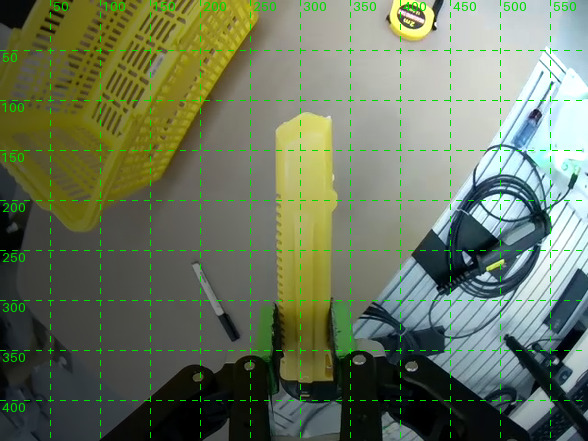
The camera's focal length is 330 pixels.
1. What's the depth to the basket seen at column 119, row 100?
I'd estimate 44.4 cm.
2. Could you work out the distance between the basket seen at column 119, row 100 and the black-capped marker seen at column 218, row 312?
It's about 36.4 cm.
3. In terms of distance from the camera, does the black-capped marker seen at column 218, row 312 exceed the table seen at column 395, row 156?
Yes
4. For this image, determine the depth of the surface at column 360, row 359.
Looks like 10.7 cm.
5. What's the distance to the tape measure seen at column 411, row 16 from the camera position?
I'd estimate 35.8 cm.
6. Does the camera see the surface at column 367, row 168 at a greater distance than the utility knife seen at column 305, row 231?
Yes
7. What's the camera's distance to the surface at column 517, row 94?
About 37.5 cm from the camera.
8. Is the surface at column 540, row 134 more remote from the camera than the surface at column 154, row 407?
Yes
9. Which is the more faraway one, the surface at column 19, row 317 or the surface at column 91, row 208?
The surface at column 19, row 317 is further away.
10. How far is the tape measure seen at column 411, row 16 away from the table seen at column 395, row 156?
Approximately 19.5 cm.
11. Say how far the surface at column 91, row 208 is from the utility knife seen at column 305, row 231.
Estimated: 24.9 cm.
